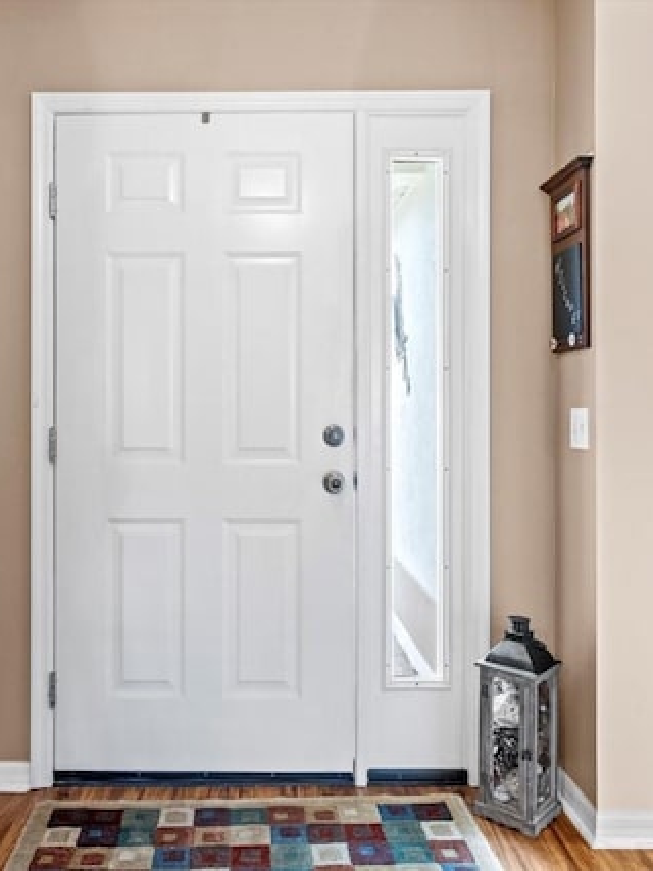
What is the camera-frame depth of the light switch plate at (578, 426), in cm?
236.5
